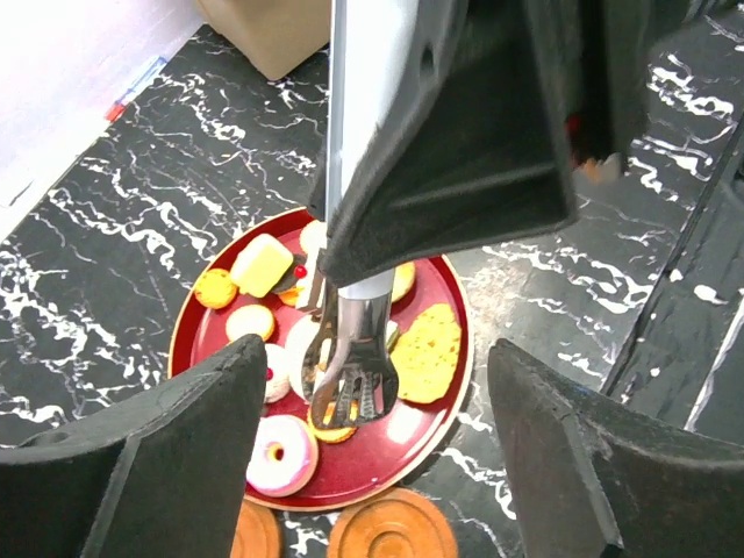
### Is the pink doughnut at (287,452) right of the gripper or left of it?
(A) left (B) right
(A) left

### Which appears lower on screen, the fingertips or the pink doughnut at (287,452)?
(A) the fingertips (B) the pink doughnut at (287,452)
(B) the pink doughnut at (287,452)

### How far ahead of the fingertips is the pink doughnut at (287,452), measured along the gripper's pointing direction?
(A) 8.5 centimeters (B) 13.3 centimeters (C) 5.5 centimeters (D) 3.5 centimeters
(A) 8.5 centimeters

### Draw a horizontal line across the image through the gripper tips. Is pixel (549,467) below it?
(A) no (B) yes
(B) yes

